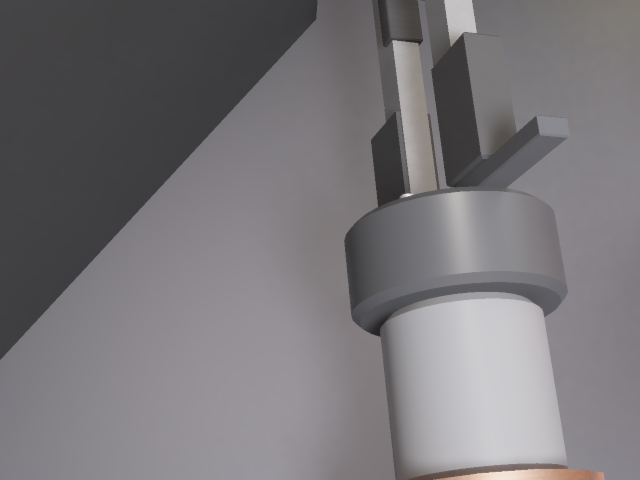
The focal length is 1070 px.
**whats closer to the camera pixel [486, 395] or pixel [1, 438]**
pixel [486, 395]

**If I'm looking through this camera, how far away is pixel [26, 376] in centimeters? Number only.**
37.5

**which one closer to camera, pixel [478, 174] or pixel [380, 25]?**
pixel [478, 174]

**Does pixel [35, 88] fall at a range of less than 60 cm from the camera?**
yes

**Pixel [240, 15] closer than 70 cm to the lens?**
yes

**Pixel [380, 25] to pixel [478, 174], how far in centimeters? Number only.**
9.7

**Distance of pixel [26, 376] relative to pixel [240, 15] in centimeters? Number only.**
15.0

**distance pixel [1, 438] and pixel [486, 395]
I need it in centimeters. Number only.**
17.0

